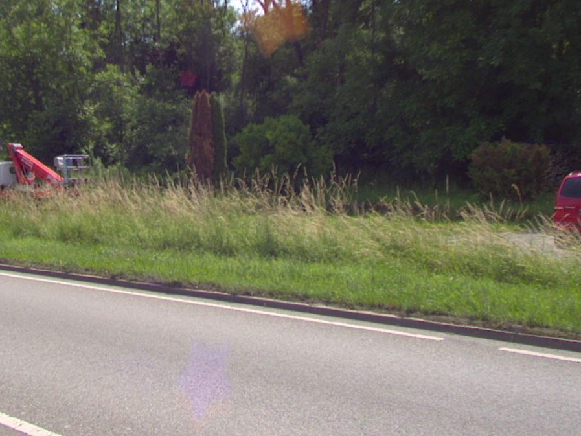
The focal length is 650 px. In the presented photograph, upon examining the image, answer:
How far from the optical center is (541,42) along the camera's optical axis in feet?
86.6

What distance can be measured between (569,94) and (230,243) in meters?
20.3

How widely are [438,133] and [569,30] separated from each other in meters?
6.02

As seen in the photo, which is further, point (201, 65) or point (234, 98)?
point (201, 65)

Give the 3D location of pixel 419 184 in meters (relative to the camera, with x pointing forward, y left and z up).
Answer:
(32.38, -5.91, 1.59)

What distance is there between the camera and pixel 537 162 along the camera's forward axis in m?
22.0

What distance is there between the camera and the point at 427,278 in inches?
322

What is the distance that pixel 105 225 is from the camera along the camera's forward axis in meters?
11.7

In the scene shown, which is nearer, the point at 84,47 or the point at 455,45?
the point at 455,45

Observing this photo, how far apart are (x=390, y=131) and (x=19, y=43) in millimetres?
21536

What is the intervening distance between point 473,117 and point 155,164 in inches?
621

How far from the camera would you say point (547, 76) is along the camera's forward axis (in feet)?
88.8

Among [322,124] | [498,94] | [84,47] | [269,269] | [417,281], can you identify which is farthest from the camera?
[84,47]

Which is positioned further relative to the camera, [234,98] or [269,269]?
[234,98]

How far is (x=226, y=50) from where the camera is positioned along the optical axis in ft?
169

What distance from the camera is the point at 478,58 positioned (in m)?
26.8

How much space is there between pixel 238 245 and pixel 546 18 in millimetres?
20919

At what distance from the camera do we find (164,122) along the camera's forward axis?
3789cm

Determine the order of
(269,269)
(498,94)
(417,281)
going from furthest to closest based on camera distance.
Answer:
(498,94) → (269,269) → (417,281)

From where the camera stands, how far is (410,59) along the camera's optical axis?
2858 centimetres

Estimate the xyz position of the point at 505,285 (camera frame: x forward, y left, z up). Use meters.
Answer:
(7.68, -2.27, -0.69)

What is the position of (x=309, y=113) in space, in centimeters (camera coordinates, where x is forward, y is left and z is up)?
(3560, -97, 555)

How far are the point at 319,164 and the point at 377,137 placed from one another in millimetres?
5856
